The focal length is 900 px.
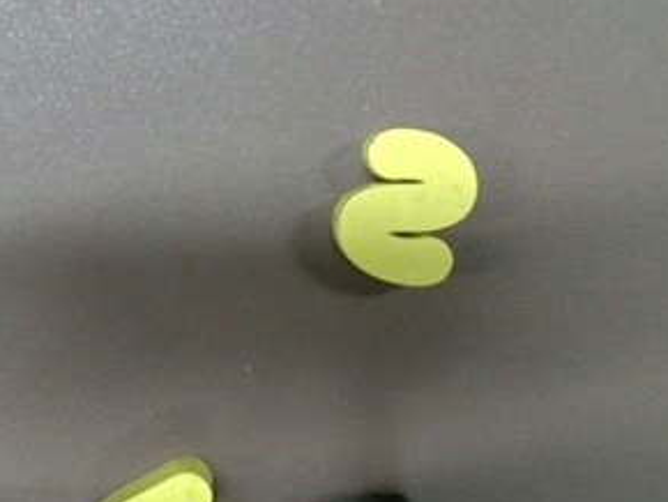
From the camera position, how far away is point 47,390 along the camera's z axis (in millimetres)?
144

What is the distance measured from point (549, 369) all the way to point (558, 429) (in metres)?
0.011

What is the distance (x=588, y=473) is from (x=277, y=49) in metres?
0.090

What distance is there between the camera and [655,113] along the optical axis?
6.09 inches

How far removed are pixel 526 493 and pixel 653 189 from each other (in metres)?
0.056

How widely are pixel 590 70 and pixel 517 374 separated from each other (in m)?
0.052

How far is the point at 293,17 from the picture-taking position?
0.142m

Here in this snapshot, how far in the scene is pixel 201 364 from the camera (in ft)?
0.485

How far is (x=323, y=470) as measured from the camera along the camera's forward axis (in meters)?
0.154

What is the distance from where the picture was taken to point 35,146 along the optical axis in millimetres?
138

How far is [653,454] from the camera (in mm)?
164

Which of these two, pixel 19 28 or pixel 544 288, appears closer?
pixel 19 28

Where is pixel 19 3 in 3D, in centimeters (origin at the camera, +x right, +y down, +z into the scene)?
(-5.0, -3.9, 13.4)

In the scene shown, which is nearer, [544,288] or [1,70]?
[1,70]

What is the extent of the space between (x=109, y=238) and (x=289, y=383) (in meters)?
0.038

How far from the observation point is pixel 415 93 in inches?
5.79

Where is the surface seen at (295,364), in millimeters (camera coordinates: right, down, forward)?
(-7, 19, 151)

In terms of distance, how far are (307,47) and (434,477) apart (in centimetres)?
7.6

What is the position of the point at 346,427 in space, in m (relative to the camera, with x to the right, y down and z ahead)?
(0.002, 0.029, 0.154)

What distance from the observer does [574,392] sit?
0.160m
